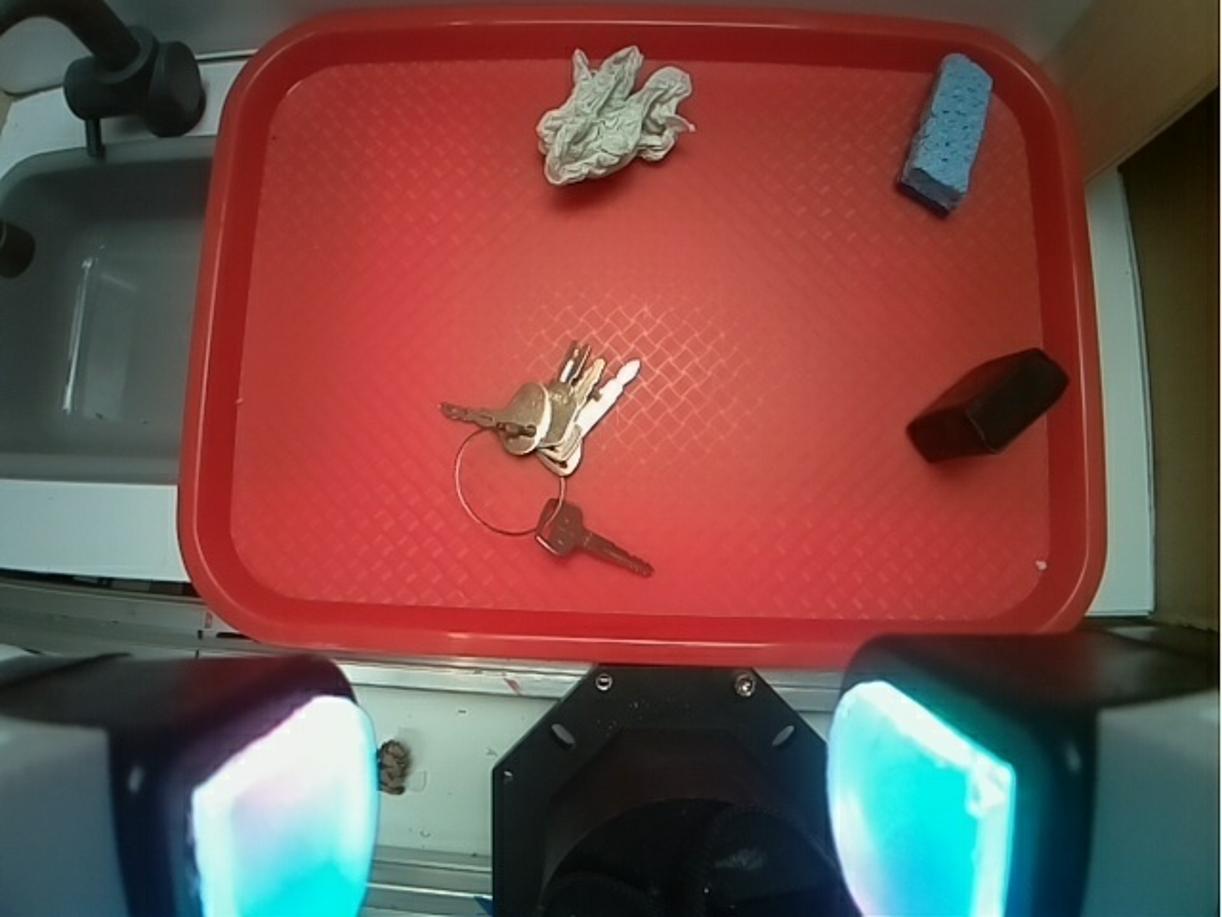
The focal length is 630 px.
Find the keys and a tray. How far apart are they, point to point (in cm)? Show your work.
Keys: pixel (543, 430), depth ~ 28.4 cm
Tray: pixel (289, 289), depth ~ 29.8 cm
Gap in the image plane ~ 14.2 cm
Depth gap = 29.8 - 28.4 = 1.4 cm
Distance = sqrt(gap in the image plane**2 + depth gap**2) = sqrt(14.2**2 + 1.4**2) = 14.3 cm
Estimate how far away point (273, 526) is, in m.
0.29
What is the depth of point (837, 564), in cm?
28.1
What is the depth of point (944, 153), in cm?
28.4
